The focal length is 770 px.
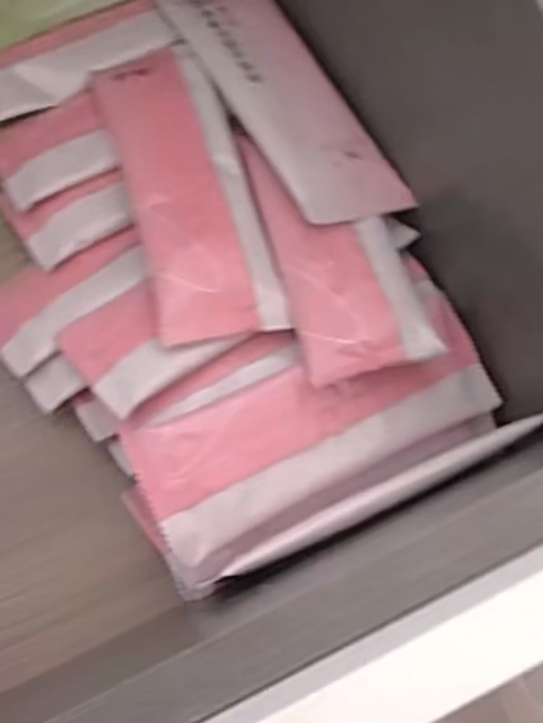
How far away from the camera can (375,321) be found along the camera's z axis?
1.059 ft

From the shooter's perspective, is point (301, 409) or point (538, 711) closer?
point (301, 409)

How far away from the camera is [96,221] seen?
0.37m

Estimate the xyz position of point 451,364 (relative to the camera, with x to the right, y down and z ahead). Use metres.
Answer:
(0.081, 0.002, 0.348)

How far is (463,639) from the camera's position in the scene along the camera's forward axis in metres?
0.18

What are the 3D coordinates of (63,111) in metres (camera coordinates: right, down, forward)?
(-0.102, -0.122, 0.384)

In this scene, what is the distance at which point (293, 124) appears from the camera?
1.176ft

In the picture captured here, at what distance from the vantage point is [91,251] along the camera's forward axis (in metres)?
0.36

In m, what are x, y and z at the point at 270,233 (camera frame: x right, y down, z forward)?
(-0.001, -0.057, 0.351)

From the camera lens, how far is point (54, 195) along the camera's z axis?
0.37 meters

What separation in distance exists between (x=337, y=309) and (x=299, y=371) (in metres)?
0.03

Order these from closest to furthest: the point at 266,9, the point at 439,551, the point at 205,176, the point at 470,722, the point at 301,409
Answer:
the point at 439,551 < the point at 301,409 < the point at 205,176 < the point at 266,9 < the point at 470,722

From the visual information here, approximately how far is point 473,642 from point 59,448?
240mm

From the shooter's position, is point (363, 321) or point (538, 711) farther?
point (538, 711)

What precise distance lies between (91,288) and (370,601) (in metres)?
0.21

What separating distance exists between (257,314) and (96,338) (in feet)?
0.24

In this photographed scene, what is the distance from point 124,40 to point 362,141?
13.1 centimetres

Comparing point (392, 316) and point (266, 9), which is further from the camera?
point (266, 9)

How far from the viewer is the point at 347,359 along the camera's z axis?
1.047 feet

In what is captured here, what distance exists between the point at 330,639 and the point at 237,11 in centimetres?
31.1

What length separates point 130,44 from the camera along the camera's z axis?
0.39 m

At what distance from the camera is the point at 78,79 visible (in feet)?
1.27

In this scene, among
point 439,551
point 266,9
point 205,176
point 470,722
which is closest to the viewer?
point 439,551
